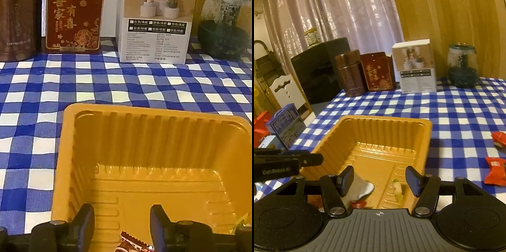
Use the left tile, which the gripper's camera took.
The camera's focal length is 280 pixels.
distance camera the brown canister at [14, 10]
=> 0.447m
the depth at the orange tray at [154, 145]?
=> 0.313m
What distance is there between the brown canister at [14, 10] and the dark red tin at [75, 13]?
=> 0.114m
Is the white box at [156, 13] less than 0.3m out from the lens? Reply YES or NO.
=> NO
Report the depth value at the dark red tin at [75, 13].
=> 0.490m
